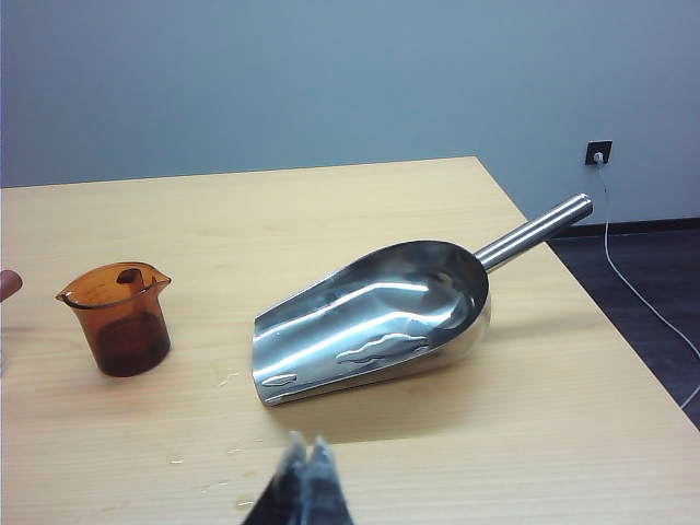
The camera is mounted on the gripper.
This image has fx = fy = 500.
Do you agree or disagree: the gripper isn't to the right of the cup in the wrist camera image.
disagree

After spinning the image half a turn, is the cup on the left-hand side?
no

